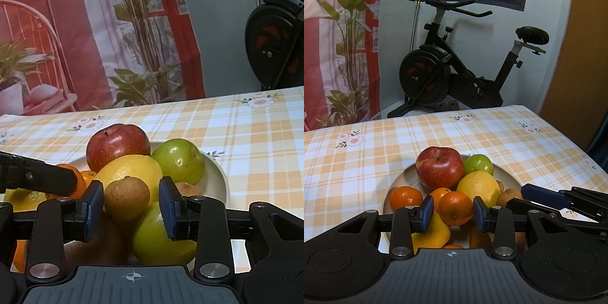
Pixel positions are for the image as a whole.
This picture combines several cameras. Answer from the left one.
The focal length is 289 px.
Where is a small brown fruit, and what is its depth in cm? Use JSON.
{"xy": [127, 198], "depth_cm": 16.2}
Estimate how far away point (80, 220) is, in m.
0.093
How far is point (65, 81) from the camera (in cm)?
82.5
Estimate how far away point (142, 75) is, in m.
0.946
